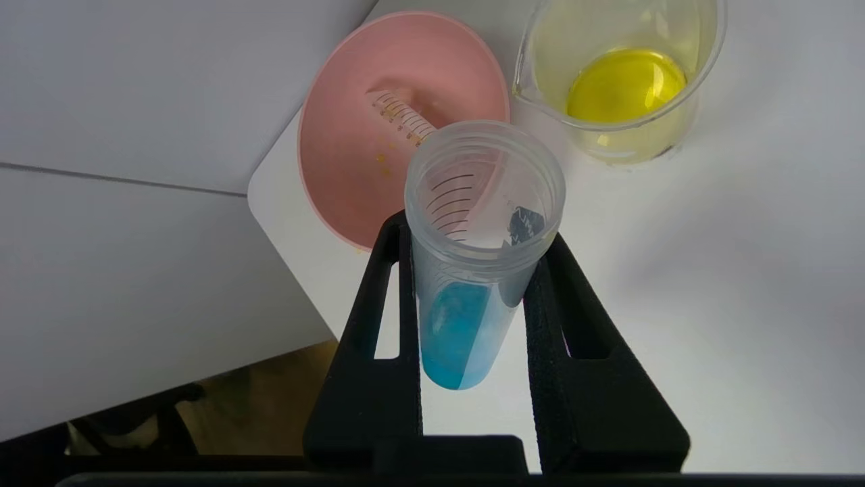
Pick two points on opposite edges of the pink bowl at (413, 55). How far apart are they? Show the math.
True size ≈ 15.0 cm
Edge pixels: (306, 191), (476, 34)
Size in the image = √((476 − 306)² + (191 − 34)²) = 231 px
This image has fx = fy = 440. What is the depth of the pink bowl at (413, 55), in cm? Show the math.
Depth = focal length × true size ÷ size in the image = 440 × 15.0 ÷ 231 = 28.6 cm
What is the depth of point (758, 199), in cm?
25.2
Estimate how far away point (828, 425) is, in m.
0.237
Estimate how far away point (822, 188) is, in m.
0.239
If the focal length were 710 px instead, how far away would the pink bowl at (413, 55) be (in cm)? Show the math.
Depth = focal length × true size ÷ size in the image = 710 × 15.0 ÷ 231 = 46.1 cm
